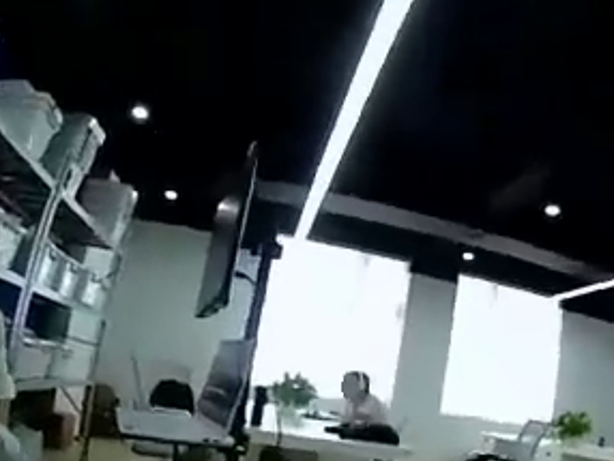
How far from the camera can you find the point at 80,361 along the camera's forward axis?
130.26 inches

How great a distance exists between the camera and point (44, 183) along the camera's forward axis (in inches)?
83.63

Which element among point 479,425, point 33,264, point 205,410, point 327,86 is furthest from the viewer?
point 479,425

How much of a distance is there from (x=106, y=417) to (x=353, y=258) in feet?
10.425

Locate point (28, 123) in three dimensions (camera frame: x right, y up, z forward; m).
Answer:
(-1.313, 0.578, 1.839)

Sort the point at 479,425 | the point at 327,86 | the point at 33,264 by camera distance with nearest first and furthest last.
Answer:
the point at 33,264, the point at 327,86, the point at 479,425

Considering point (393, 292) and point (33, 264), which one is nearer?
point (33, 264)

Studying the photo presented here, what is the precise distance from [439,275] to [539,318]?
147.4 cm

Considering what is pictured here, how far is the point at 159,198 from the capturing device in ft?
15.921

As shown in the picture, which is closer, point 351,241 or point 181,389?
point 181,389

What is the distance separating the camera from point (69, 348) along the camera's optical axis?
10.210ft

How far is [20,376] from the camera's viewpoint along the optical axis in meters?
2.304

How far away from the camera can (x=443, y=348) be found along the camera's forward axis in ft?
15.502

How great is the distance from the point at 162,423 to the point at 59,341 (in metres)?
2.462

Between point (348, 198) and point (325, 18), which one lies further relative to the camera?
point (348, 198)

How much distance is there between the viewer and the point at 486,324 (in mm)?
4926

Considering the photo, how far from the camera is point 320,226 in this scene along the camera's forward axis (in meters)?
4.978

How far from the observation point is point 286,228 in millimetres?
4689

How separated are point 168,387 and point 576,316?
4879mm

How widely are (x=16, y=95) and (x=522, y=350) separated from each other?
17.824 feet

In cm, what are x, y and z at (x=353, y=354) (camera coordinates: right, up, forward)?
(48.3, -128.7, 456.0)

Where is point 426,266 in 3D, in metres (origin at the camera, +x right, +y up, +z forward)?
(1.383, -0.400, 5.130)

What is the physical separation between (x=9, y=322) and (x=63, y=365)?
108.5 cm
